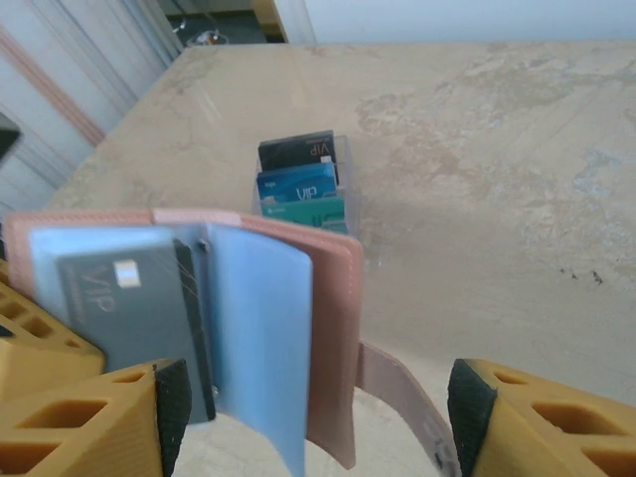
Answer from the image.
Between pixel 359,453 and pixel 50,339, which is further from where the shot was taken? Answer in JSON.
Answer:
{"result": "pixel 359,453"}
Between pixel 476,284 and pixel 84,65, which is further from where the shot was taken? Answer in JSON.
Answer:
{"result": "pixel 84,65"}
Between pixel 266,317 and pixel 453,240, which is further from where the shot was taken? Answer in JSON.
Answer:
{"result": "pixel 453,240"}
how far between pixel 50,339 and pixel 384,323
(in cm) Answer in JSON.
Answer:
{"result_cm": 26.5}
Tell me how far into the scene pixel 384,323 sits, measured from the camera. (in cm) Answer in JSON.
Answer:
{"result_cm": 35.5}
